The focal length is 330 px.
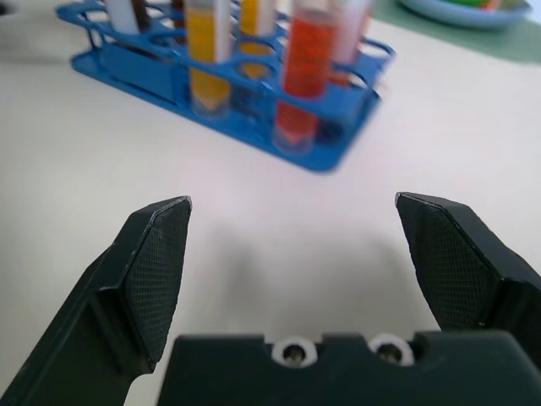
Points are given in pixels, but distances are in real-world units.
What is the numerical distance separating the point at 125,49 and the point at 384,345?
256mm

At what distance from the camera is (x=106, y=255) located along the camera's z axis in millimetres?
67

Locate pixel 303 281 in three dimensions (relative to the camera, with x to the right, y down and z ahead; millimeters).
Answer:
(18, 37, 160)

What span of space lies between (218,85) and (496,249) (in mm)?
199

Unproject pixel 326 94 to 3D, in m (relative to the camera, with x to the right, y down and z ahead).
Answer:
(0.036, -0.065, 0.199)

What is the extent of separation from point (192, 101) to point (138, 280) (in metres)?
0.200

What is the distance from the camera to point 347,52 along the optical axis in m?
0.226

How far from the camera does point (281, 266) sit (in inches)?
6.48

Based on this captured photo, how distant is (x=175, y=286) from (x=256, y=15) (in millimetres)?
226

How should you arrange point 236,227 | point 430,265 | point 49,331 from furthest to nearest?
point 236,227, point 430,265, point 49,331

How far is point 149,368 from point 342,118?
6.34 inches

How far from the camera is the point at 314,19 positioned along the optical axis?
0.539 feet

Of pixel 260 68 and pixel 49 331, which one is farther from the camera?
pixel 260 68

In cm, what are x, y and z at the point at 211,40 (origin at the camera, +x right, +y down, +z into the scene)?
(-3.3, -10.0, 20.4)

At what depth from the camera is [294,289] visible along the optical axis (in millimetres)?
156

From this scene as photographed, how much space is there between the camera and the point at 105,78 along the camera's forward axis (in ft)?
0.870

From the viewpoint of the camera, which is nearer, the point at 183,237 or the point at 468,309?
the point at 468,309

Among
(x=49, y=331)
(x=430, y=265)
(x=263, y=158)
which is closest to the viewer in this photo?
(x=49, y=331)

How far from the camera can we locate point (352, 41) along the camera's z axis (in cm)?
22.3

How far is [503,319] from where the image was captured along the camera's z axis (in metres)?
0.063

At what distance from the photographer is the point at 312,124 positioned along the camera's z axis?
210mm

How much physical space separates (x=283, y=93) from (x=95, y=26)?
0.151m
